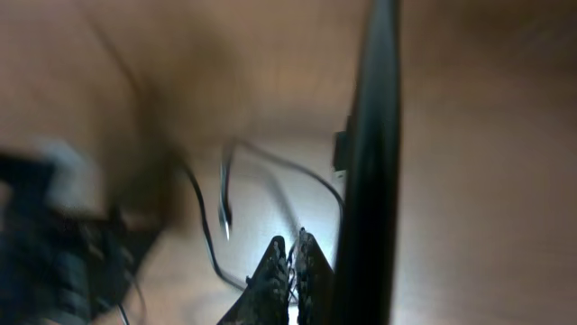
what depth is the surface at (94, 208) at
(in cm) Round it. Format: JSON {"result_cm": 31}
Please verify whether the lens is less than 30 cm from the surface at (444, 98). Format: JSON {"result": true}
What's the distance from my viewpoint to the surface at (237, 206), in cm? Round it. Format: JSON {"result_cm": 26}
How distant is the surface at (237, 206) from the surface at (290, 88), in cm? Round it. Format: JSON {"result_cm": 11}
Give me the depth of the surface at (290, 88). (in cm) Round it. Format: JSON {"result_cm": 24}
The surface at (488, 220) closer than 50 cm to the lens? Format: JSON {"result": true}
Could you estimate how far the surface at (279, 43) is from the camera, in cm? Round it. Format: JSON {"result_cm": 23}
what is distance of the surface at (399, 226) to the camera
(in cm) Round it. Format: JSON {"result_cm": 22}
